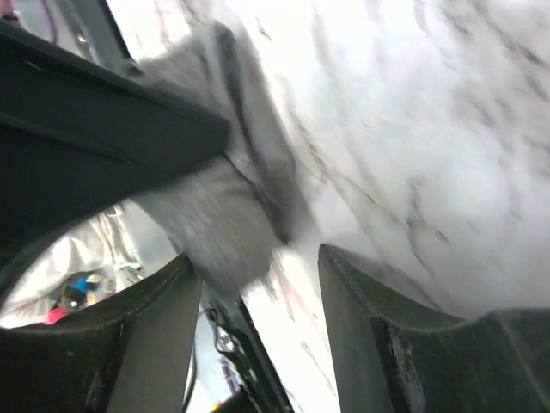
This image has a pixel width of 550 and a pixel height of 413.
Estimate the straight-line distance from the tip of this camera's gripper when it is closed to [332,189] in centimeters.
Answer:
4.3

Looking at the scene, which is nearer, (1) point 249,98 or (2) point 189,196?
(2) point 189,196

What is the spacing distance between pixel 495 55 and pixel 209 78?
0.09 m

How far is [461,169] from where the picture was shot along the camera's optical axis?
0.281 feet

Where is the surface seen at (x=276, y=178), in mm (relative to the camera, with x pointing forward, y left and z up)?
(160, 1, 14)

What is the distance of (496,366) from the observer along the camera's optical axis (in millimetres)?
35

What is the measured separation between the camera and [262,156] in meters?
0.16

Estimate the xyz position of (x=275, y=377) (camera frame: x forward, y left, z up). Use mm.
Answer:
(298, 2, -150)

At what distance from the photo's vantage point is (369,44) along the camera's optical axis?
0.09 m

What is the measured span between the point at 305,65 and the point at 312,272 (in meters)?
0.10

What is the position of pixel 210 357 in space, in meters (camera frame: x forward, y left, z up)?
(0.477, 0.096, -0.211)

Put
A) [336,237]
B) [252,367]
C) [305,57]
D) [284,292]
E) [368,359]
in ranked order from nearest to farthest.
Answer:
[368,359]
[305,57]
[336,237]
[284,292]
[252,367]

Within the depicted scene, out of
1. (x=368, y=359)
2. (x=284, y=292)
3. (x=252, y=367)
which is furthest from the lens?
(x=252, y=367)

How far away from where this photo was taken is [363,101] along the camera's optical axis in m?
0.10

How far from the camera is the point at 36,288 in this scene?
95.4cm

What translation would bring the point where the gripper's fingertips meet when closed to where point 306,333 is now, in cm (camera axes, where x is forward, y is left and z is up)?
(5.7, -2.4, -5.7)

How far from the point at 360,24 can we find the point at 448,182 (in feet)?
0.16

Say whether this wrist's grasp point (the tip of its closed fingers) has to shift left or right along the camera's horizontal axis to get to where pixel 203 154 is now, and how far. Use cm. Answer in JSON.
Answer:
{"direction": "left", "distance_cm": 2.0}

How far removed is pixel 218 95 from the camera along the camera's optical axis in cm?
13.0

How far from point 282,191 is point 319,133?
0.144ft

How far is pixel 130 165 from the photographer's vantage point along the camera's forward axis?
0.359 ft

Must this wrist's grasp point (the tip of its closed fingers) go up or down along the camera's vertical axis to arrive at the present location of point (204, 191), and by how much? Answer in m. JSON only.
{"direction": "up", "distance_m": 0.026}

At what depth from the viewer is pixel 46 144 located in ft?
0.33

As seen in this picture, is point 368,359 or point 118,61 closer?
point 368,359

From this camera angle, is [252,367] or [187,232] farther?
[252,367]

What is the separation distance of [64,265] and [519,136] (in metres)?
1.19

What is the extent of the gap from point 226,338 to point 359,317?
301mm
